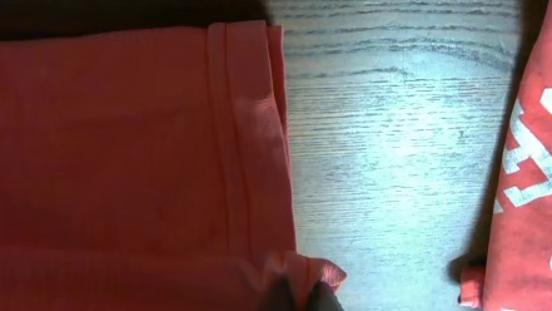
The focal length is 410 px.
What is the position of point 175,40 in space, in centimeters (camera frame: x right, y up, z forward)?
(-3.5, 4.0, 14.5)

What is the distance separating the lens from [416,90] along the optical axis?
0.170m

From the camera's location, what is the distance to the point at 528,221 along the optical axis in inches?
7.79

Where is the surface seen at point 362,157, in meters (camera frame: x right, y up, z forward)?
(0.042, -0.001, 0.193)

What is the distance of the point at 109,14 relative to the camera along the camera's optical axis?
0.144 m

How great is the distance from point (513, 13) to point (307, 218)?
0.136 meters

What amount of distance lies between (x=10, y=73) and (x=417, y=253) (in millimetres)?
227

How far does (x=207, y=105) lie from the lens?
0.148 m

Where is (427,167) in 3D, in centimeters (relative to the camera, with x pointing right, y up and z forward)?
(7.6, -0.6, 20.0)

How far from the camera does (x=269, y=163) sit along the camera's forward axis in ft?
0.485

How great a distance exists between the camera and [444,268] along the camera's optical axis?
0.859 feet

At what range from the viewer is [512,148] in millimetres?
183

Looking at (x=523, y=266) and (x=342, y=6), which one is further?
(x=523, y=266)

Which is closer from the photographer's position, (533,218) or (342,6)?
(342,6)

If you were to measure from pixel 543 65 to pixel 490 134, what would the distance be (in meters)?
0.046

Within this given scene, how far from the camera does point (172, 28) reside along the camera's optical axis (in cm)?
14.7

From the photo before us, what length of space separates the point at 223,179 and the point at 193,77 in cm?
3.9

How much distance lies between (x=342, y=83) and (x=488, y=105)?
6.9cm

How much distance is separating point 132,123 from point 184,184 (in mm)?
29

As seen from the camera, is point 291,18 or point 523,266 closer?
point 291,18

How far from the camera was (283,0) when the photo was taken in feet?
0.468
